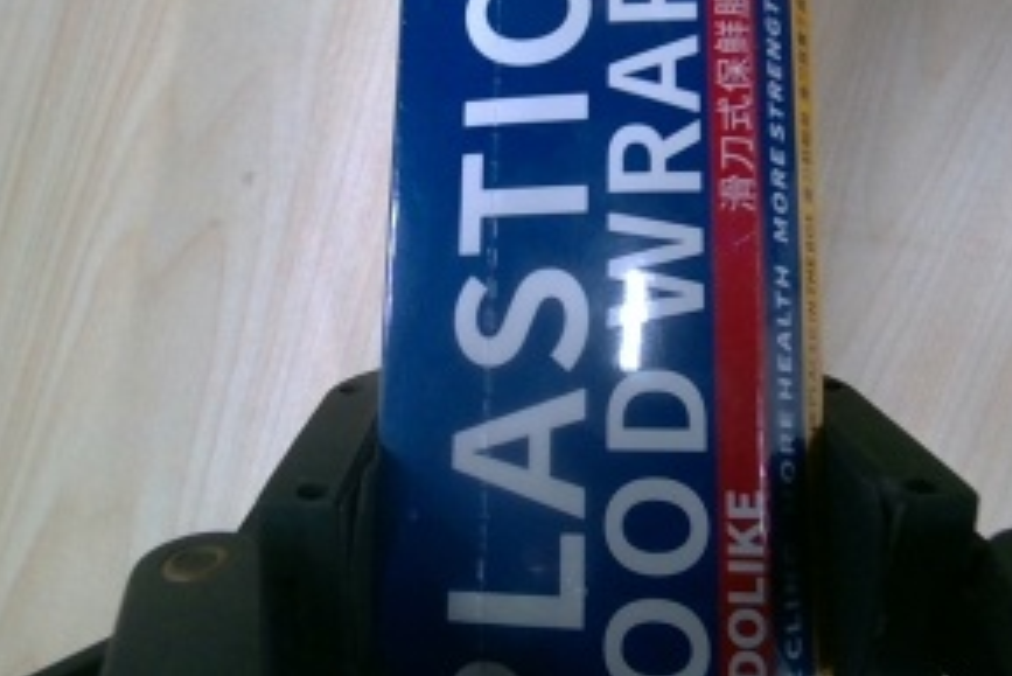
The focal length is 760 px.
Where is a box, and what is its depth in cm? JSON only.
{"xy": [600, 359], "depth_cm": 7.6}
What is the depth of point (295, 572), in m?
0.072
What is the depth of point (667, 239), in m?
0.076
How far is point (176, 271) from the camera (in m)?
0.200
